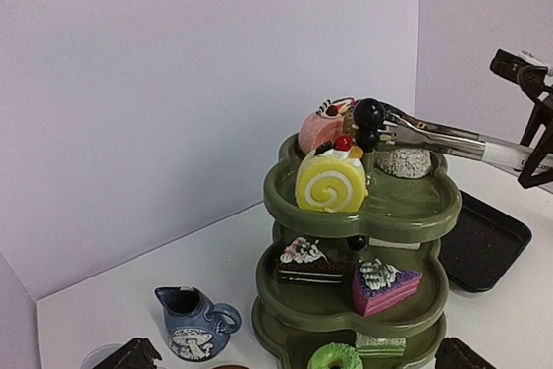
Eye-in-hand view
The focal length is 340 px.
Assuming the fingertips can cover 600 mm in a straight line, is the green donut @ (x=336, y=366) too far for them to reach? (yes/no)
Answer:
no
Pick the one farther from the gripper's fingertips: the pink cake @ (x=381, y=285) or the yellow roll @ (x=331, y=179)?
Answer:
pink cake
